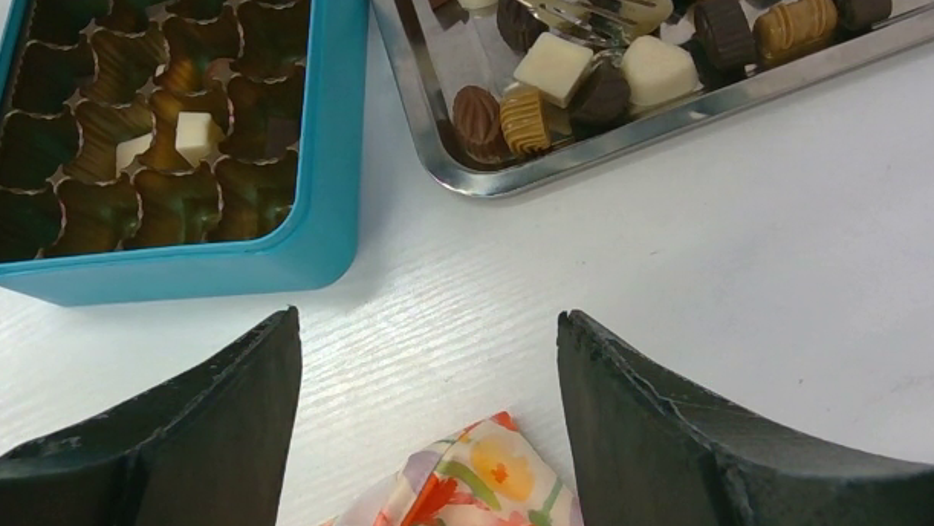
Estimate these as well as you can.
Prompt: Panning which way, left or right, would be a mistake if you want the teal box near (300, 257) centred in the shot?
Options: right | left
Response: right

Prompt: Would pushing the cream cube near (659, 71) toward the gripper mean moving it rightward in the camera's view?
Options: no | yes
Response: no

